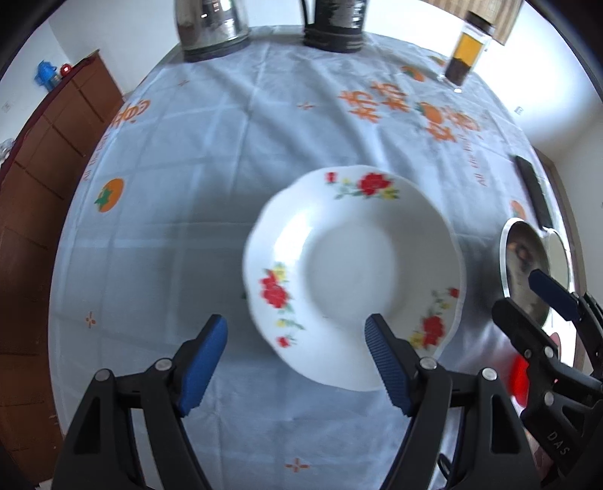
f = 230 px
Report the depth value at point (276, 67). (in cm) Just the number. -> 30.0
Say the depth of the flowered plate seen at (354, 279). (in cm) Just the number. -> 19.0
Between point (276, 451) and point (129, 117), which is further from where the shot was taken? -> point (129, 117)
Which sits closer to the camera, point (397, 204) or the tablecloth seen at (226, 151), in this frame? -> point (397, 204)
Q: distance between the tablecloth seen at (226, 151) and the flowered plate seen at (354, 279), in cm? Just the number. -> 20.1
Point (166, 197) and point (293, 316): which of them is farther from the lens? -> point (166, 197)
